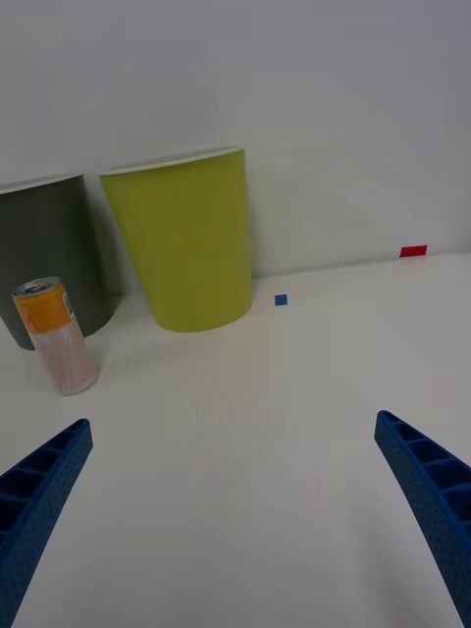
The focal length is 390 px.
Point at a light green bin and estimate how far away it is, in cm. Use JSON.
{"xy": [187, 240], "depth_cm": 48.1}
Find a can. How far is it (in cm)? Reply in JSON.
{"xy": [59, 336], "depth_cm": 42.3}
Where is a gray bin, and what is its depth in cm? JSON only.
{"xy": [50, 250], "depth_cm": 51.3}
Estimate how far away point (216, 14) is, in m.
0.52
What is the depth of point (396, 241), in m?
0.67
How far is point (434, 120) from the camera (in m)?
0.57
